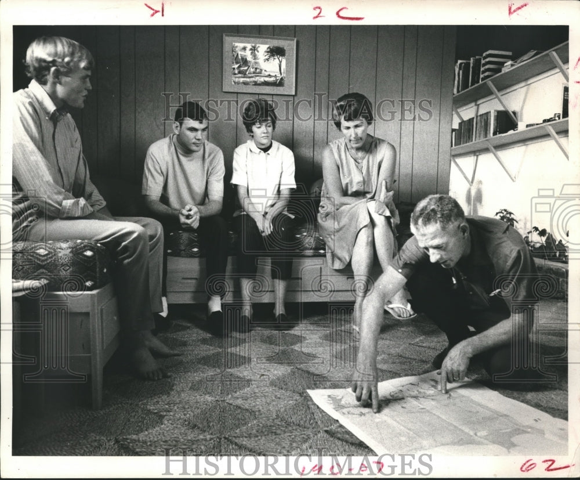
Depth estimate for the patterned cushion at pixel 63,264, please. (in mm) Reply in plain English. The patterned cushion at pixel 63,264 is at a depth of 1750 mm.
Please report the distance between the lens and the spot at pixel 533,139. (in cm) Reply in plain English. In camera coordinates, the spot at pixel 533,139 has a depth of 194.0 cm.
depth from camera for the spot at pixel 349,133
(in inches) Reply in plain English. From the viewpoint of this photo, the spot at pixel 349,133 is 77.7 in away.
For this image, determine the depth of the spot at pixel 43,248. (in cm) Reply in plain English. The camera is separated from the spot at pixel 43,248 by 175.9 cm.
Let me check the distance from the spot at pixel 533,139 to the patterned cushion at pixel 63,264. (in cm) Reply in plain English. As the crow flies, the spot at pixel 533,139 to the patterned cushion at pixel 63,264 is 187.2 cm.
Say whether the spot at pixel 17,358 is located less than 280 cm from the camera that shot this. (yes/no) Yes
